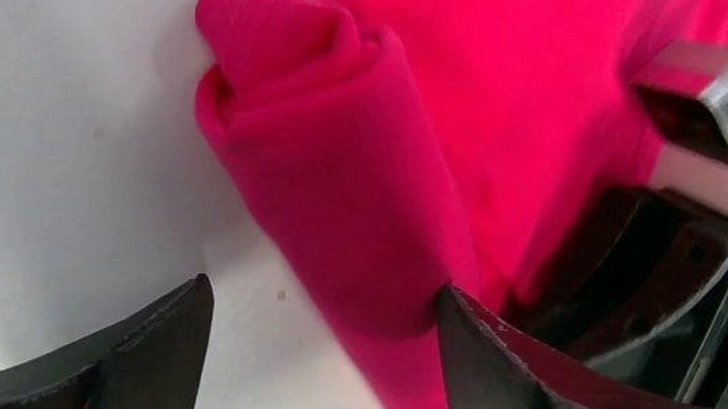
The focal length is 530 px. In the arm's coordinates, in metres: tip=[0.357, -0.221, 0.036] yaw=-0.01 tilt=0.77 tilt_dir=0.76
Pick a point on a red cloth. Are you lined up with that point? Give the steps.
Red cloth: at (418, 123)
Where the gripper would land, going straight down: (313, 287)
Offset right in the picture ~ 0.025 m
Offset up in the picture ~ 0.046 m
Picture right, in the arm's axes = (cos(yaw), sin(yaw)) = (cos(-0.01), sin(-0.01)) = (1.000, -0.010)
Picture up, in the arm's axes = (-sin(yaw), cos(yaw)) = (0.010, 1.000)
Move = offset right * picture right + offset up * picture up = 0.025 * (1.000, -0.010) + 0.046 * (0.010, 1.000) = (0.025, 0.046) m
Target = tip + move = (0.357, -0.221) + (0.025, 0.046) = (0.382, -0.175) m
Distance to move = sqrt(0.025**2 + 0.046**2) = 0.052 m
Lined up (within 0.02 m)? 0.052 >= 0.02, so no
